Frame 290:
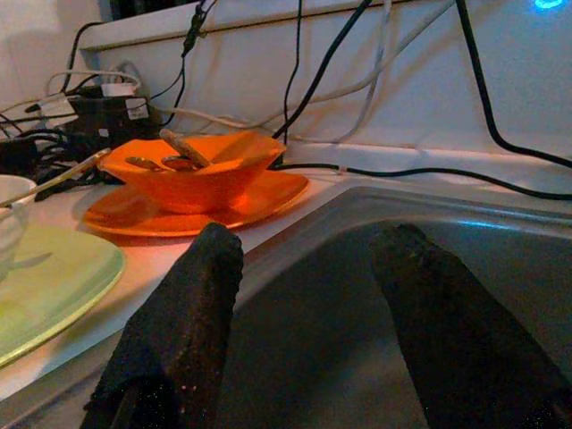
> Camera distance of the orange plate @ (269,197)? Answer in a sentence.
Measured from the camera, the orange plate @ (269,197) is 0.362 meters away.
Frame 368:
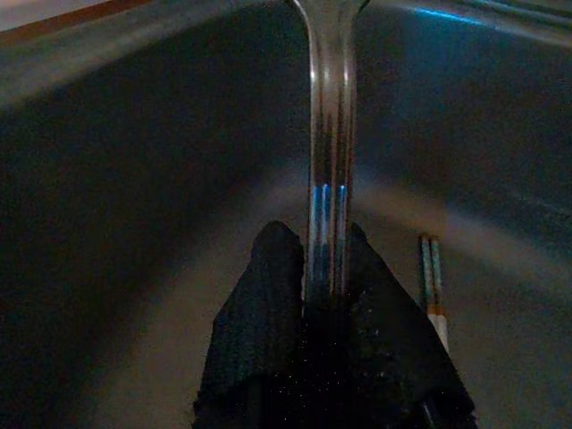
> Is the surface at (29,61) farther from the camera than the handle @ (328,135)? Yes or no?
Yes
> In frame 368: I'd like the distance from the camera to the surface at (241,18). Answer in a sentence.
The depth of the surface at (241,18) is 0.215 meters.
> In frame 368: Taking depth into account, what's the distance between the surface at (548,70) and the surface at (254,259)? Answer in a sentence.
The real-world distance between the surface at (548,70) and the surface at (254,259) is approximately 0.251 meters.
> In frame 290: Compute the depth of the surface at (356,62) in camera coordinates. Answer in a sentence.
The distance from the camera to the surface at (356,62) is 0.419 meters.
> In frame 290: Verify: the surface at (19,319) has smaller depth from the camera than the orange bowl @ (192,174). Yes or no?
Yes
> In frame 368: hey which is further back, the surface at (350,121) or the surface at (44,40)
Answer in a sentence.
Between the surface at (350,121) and the surface at (44,40), the object deeper in the scene is the surface at (44,40).
